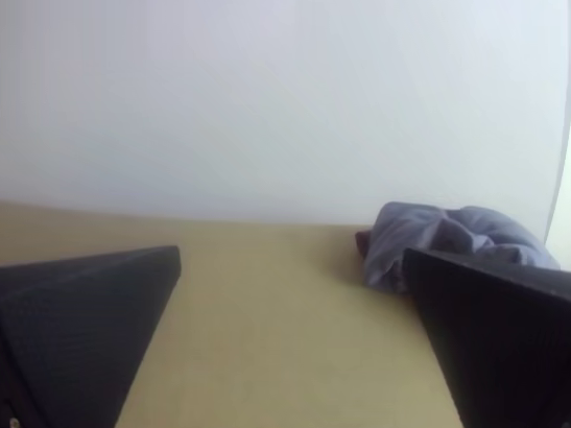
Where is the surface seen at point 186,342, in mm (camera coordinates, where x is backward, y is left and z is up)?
(-340, 100, -134)

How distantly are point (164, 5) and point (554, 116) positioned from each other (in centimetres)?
85.4

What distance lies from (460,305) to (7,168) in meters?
1.048

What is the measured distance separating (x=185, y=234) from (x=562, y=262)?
910mm

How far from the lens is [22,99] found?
26.54 inches

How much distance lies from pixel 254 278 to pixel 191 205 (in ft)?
1.103

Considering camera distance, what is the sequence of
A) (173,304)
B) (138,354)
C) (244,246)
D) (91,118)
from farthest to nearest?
(91,118) → (244,246) → (173,304) → (138,354)

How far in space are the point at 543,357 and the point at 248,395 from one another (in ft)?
0.919

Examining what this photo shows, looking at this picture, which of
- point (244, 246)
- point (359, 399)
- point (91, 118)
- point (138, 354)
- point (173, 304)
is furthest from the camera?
point (91, 118)

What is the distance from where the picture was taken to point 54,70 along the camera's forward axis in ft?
2.106

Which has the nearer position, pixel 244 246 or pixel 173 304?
pixel 173 304

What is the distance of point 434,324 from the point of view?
0.291ft

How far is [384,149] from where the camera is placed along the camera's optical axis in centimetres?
66.3

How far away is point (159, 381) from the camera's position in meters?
0.289

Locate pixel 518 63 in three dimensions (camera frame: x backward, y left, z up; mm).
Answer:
(-567, -474, 290)

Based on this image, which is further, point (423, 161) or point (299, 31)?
point (423, 161)

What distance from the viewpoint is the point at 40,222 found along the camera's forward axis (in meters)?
0.580

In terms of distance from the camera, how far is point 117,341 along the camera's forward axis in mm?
73

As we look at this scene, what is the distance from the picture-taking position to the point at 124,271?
0.077 metres

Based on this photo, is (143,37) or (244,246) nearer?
(244,246)

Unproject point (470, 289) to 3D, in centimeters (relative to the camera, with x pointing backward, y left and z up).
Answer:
(-7.2, -4.1, -1.8)

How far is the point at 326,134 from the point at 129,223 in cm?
39.9

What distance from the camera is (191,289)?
42.9cm
